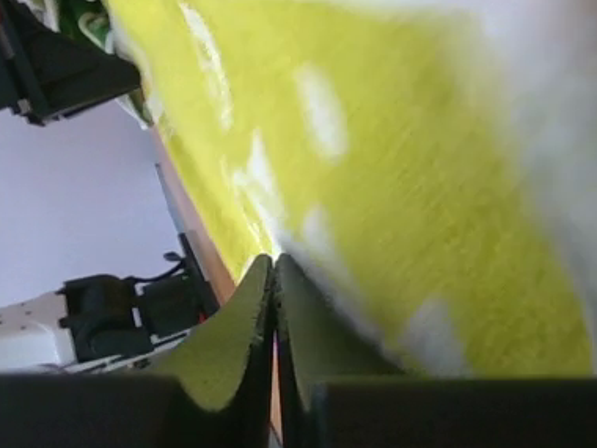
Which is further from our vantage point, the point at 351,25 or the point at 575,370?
the point at 351,25

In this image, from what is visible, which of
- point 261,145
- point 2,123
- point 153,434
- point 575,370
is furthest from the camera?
point 2,123

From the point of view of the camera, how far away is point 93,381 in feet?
0.115

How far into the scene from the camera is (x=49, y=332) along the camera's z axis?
60.6cm

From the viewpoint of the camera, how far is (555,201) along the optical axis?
61 mm

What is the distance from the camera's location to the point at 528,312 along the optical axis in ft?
0.237

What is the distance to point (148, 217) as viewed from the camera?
0.969 meters

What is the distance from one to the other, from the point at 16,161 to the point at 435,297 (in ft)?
2.900

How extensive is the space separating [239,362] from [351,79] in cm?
4.6

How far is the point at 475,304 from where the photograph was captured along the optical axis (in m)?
0.082

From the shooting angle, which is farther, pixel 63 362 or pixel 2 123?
pixel 2 123

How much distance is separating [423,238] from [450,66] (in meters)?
0.028

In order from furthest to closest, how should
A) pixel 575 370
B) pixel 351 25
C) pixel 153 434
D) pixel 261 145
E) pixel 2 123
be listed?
1. pixel 2 123
2. pixel 261 145
3. pixel 351 25
4. pixel 575 370
5. pixel 153 434

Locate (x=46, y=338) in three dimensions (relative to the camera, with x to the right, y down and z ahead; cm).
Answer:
(-25.3, 11.5, 60.8)

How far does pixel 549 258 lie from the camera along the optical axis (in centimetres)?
6.6

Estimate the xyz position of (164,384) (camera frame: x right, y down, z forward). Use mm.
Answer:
(-8, 10, 38)

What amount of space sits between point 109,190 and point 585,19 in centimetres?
93.1

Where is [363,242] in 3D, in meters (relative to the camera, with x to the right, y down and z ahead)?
(0.012, 0.003, 0.110)

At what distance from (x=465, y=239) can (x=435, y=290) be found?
1.4 cm

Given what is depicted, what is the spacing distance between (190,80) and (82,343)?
1.529ft

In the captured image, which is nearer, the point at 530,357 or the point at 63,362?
the point at 530,357

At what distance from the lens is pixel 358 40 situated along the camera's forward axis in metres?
0.088

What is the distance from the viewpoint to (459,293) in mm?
85
